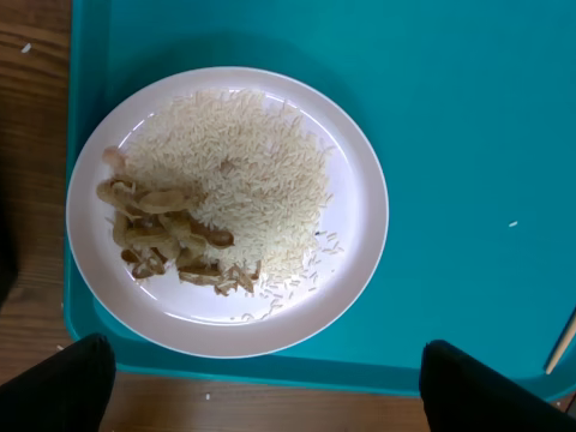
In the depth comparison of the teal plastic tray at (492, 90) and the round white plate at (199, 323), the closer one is the teal plastic tray.
